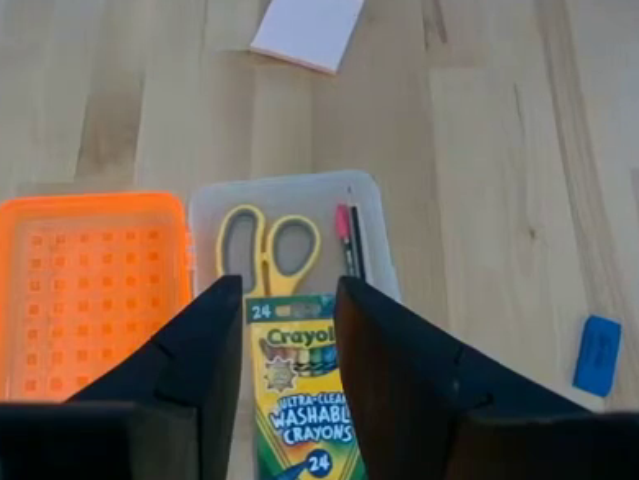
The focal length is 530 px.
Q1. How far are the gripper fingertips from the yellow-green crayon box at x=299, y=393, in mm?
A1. 228 mm

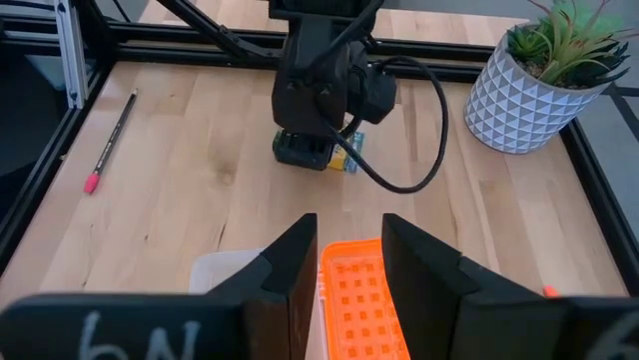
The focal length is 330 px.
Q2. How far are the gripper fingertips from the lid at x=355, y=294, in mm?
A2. 265 mm

